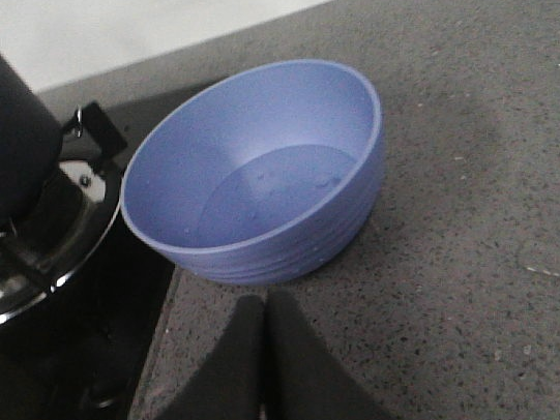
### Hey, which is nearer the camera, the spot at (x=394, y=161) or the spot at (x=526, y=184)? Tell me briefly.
Going with the spot at (x=526, y=184).

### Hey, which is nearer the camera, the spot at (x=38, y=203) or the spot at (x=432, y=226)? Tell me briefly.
Going with the spot at (x=432, y=226).

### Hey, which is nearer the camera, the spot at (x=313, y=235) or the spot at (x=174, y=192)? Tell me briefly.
Going with the spot at (x=313, y=235).

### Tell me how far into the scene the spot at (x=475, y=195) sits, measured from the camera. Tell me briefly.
11.1 inches or so.

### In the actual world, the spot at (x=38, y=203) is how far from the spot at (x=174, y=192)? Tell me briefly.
Close to 4.5 inches.

